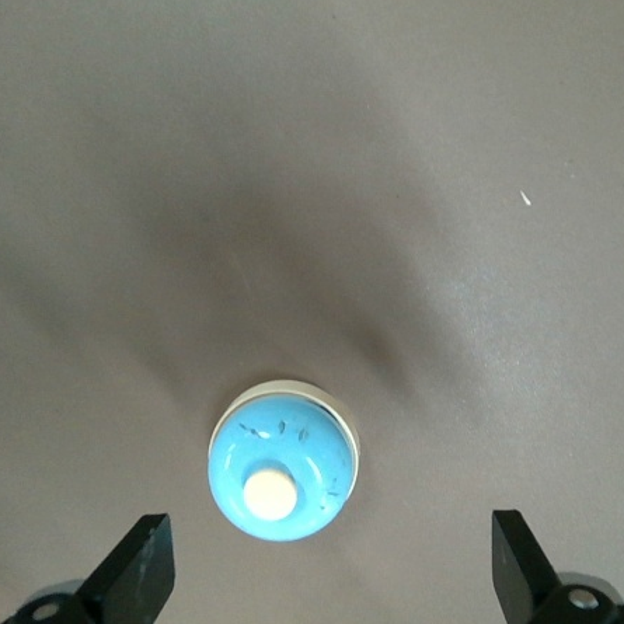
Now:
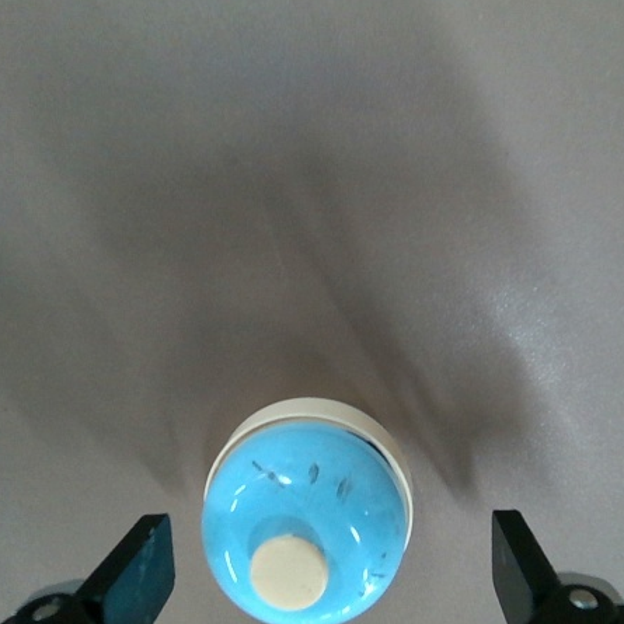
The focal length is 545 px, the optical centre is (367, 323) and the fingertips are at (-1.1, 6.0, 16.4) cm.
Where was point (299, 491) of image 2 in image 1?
[272, 440]
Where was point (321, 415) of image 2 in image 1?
[285, 390]
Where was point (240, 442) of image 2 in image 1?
[231, 414]
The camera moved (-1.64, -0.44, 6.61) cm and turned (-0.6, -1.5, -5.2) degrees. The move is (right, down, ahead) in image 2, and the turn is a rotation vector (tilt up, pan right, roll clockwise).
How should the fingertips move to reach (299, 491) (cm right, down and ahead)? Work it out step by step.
In image 1: (272, 440)
Lens distortion: small
With the camera's turn undone = (272, 440) rotated by (0.6, 1.5, 5.2) degrees = (277, 425)
Disparity in y = 425 - 491 = -66 px
Pixels from centre = 425 - 323 = 102 px
Depth = (focal length * move down - pixels from centre * move ahead) / disparity = (545 * (-0.44) - 102 * 6.61) / (-66) = (-239.8 - 674.22) / (-66) = -914.02 / (-66) = 13.8 cm
Right of the camera = (x - centre x) * depth / focal length = (299 - 367) * 13.8 / 545 = -1.7 cm
Down from the camera = (y - centre y) * depth / focal length = (491 - 323) * 13.8 / 545 = 4.3 cm
Offset = (right, down, depth) - fingertips = (-1.7, 4.3, 13.8) - (-1.1, 6.0, 16.4) = (-0.6, -1.7, -2.6) cm
Between the fingers? no
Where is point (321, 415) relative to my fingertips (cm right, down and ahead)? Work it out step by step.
In image 1: (285, 390)
Lens distortion: small
With the camera's turn undone = (285, 390) rotated by (0.6, 1.5, 5.2) degrees = (294, 377)
Disparity in y = 377 - 415 = -38 px
Pixels from centre = 377 - 323 = 54 px
Depth = (focal length * move down - pixels from centre * move ahead) / disparity = (545 * (-0.44) - 54 * 6.61) / (-38) = (-239.8 - 356.94) / (-38) = -596.74 / (-38) = 15.7 cm
Right of the camera = (x - centre x) * depth / focal length = (321 - 367) * 15.7 / 545 = -1.3 cm
Down from the camera = (y - centre y) * depth / focal length = (415 - 323) * 15.7 / 545 = 2.7 cm
Offset = (right, down, depth) - fingertips = (-1.3, 2.7, 15.7) - (-1.1, 6.0, 16.4) = (-0.2, -3.3, -0.7) cm
Between the fingers? no
